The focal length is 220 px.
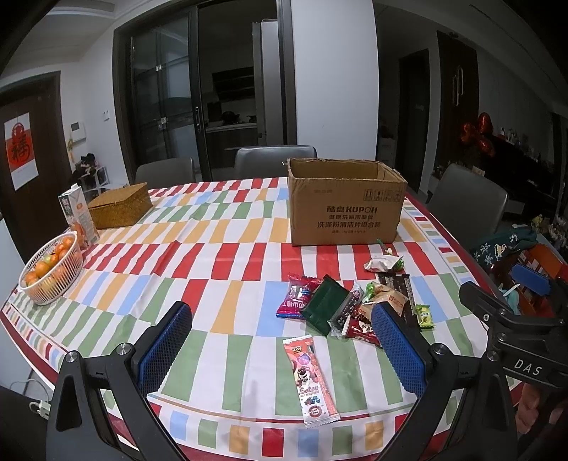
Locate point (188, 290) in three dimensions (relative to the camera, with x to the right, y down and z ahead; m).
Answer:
(-0.167, 0.089, 0.363)

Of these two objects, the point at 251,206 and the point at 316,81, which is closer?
the point at 251,206

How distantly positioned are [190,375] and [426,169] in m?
3.09

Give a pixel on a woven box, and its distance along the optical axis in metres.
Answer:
(118,205), 0.547 metres

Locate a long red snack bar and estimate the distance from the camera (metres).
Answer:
(312, 378), 0.221 metres

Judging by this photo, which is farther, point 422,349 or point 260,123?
point 260,123

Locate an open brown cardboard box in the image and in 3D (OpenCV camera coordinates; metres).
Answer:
(346, 209), at (0.125, -0.062, 0.403)

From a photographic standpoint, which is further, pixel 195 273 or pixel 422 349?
pixel 195 273

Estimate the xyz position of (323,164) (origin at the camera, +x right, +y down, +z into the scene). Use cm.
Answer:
(10.1, -18.4, 49.3)

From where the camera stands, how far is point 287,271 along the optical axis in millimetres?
398

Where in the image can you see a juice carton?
(78, 216)

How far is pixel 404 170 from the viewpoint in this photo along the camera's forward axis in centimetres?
297.9

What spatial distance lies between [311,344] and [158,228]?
0.52 m

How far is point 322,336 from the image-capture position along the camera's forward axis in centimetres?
28.3

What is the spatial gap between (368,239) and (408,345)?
0.40 m

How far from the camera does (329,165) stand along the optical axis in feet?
1.62

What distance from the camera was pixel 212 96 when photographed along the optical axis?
9.914ft

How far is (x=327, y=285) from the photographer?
1.087ft

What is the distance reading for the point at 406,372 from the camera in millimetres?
64

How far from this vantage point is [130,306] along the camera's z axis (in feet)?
1.06

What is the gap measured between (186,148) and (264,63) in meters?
0.96
